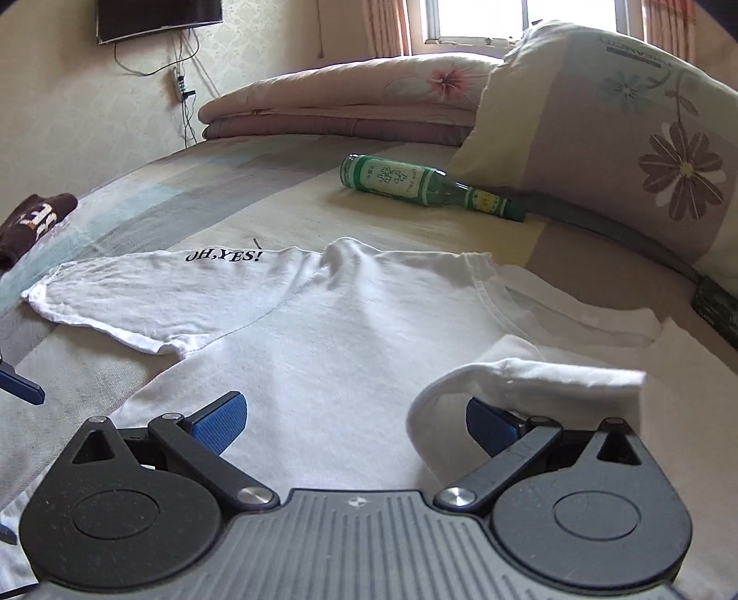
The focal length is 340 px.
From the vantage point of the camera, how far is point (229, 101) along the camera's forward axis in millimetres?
940

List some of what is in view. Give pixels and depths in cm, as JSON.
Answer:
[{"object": "sleeve cuff", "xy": [531, 383], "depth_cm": 9.9}, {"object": "bed", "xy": [286, 185], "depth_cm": 49.1}]

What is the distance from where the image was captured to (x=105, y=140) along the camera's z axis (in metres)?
1.175

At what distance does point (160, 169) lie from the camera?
807 mm

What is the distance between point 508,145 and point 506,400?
35.3 cm

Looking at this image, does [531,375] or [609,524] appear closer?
[609,524]

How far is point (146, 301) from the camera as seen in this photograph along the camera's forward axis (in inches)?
11.06

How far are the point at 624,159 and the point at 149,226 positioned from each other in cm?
62.5

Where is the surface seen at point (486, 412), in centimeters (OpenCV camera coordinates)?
(4.4, 3.2, 10.7)

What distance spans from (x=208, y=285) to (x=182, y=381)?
0.121 m

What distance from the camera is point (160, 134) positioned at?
1.413 metres

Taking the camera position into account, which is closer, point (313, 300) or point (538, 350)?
point (538, 350)

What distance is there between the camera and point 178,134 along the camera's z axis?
4.911ft

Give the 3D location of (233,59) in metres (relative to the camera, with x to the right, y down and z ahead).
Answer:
(-0.739, -1.543, 1.532)

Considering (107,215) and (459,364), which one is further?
(107,215)

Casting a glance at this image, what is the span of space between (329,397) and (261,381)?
4.4cm

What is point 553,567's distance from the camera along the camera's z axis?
3.5 cm

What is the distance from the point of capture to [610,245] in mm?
293
